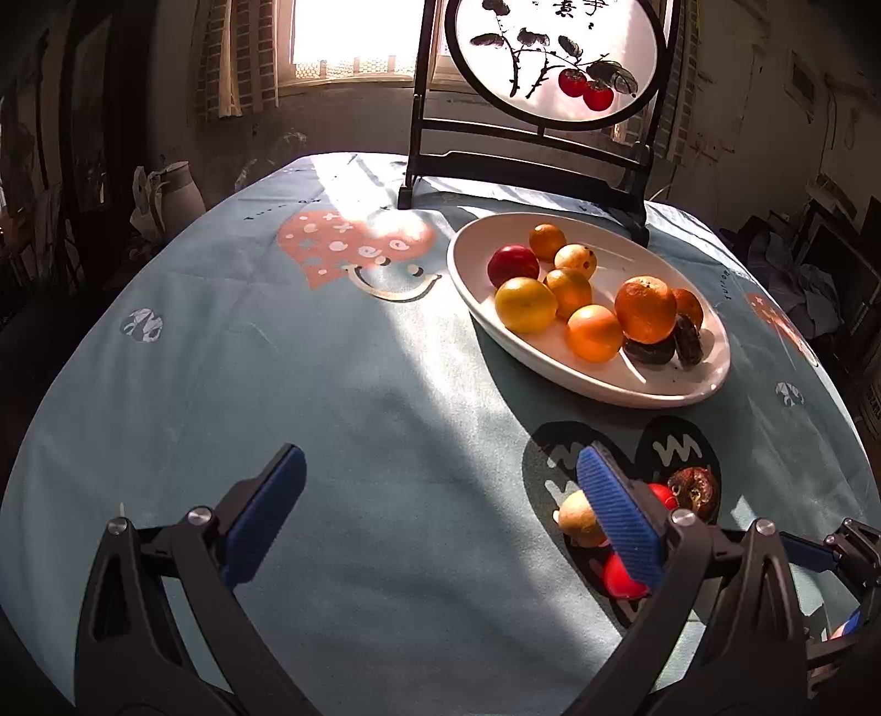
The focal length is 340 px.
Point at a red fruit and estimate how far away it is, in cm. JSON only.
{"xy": [512, 262], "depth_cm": 24.0}
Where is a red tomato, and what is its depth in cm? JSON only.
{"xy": [619, 585], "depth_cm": 10.5}
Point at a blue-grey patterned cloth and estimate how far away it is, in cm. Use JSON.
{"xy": [417, 582], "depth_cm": 11.9}
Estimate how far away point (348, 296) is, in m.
0.245
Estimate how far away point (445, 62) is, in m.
0.754
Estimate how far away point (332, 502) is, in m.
0.141
